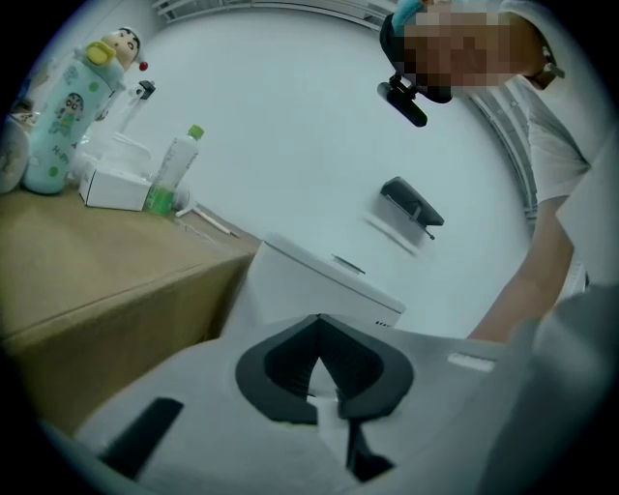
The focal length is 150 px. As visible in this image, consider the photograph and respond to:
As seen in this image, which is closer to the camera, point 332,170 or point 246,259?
point 246,259

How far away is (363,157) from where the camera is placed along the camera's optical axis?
51.8 centimetres

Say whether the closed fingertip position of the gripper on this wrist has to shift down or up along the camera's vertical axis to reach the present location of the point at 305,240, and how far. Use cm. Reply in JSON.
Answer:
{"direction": "up", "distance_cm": 7.3}

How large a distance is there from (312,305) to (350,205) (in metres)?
0.40

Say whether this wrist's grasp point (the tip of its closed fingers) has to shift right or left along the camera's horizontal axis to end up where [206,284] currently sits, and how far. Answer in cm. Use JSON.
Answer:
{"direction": "left", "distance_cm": 15.1}

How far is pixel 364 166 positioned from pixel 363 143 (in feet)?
0.36

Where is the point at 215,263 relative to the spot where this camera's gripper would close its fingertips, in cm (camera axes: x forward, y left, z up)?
(6.7, 14.3, 2.9)

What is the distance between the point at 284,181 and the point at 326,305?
43.6cm

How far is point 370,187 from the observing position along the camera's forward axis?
0.53m

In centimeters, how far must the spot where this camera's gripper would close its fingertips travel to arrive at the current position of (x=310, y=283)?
16.2

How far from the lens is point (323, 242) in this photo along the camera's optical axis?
0.53m

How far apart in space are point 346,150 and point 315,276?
0.51 m

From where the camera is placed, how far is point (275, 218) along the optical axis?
1.650 ft

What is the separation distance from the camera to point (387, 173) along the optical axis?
53.4cm

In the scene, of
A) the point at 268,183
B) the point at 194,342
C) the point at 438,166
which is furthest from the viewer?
the point at 438,166

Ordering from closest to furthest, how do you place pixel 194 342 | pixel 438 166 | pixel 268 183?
pixel 194 342
pixel 268 183
pixel 438 166

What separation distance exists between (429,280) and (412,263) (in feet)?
0.54

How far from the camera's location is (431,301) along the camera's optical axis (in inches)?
24.07

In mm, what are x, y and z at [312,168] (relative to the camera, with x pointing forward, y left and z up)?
(503, 3, 285)

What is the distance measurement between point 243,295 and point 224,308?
0.246 ft

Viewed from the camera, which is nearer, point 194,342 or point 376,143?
point 194,342

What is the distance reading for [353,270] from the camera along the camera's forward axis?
324 millimetres

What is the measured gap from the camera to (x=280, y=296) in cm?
26.8

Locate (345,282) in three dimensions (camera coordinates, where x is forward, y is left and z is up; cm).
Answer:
(27.4, -6.2, -7.2)

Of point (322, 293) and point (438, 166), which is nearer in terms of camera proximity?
point (322, 293)

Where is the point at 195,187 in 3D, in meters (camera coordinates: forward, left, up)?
(0.461, 0.466, 0.232)

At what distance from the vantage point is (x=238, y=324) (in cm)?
26.4
